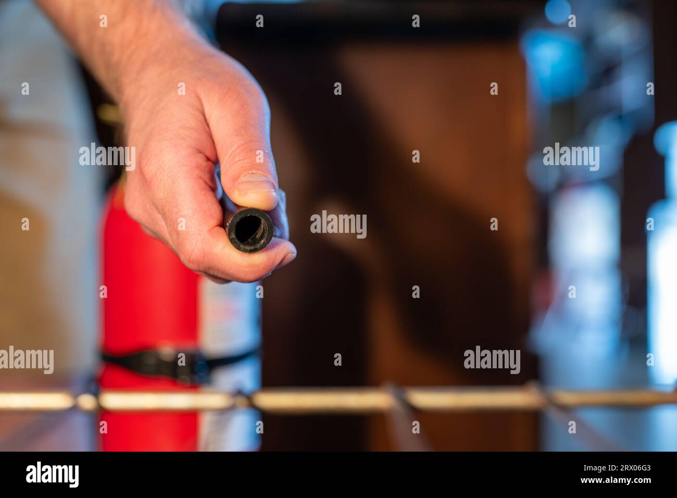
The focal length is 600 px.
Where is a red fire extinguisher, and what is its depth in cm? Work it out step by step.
Pixel: (172, 340)
Edges: (119, 184), (210, 448)
Size in pixels = sqrt((210 - 119)**2 + (448 - 184)**2) = 279 px
Real size ~ 28.0 cm
Distance = focal length * real size / size in pixels = 600 * 28.0 / 279 = 60.2 cm
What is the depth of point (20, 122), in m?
0.72
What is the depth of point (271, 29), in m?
0.67
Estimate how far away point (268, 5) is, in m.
0.65
